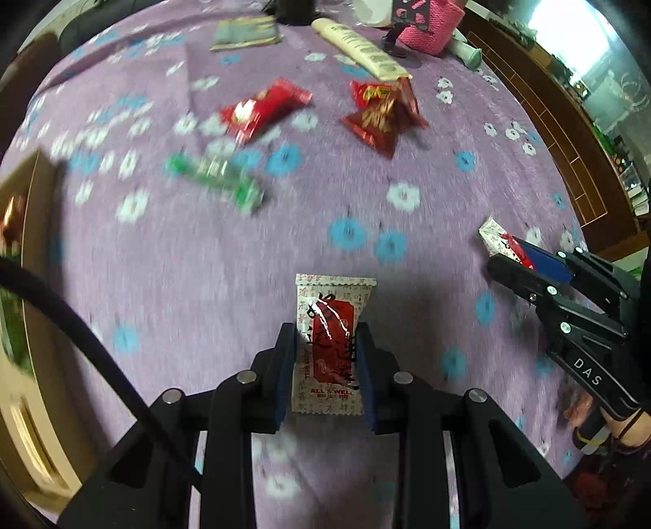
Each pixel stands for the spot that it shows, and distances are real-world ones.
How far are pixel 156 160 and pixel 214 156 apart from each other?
0.047 meters

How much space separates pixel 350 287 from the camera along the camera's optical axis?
11.9 cm

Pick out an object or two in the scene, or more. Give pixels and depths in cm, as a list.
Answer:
- purple flowered table (244,265): 13.4 cm
- red panel (328,334): 11.3 cm

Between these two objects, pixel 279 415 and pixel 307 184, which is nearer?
pixel 279 415

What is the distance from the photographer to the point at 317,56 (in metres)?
0.196

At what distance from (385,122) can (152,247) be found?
177mm

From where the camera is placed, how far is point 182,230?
5.20 inches

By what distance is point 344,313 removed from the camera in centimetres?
11.5

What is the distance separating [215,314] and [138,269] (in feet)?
0.193

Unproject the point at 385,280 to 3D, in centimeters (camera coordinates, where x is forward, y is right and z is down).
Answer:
(14.6, 3.7, 0.7)

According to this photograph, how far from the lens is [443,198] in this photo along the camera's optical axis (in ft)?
0.556

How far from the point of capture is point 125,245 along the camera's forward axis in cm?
12.3

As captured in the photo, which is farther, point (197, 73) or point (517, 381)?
point (197, 73)

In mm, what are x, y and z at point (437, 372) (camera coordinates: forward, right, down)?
(135, 72, 65)

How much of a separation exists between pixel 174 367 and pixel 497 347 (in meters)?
0.214

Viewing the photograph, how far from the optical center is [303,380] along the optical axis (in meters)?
0.111

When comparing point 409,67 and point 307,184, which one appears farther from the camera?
point 409,67

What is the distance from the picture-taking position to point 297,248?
0.142 m
